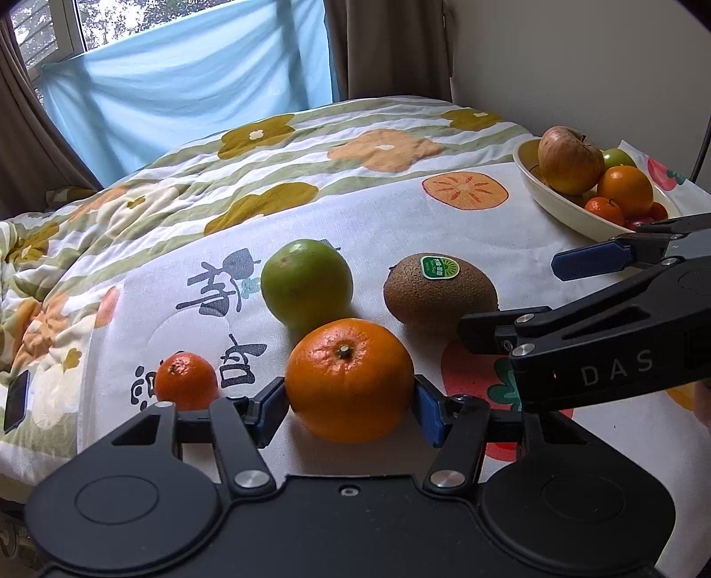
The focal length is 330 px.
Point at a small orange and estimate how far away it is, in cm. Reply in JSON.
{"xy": [349, 378], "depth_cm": 12.1}
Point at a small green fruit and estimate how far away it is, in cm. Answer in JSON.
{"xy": [307, 279], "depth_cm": 17.4}
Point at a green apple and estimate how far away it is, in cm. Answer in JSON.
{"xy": [616, 157], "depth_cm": 23.4}
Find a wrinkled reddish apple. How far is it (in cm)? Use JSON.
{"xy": [571, 165], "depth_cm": 22.8}
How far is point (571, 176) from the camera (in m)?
0.236
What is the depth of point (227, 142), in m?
0.965
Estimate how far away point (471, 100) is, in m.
1.157
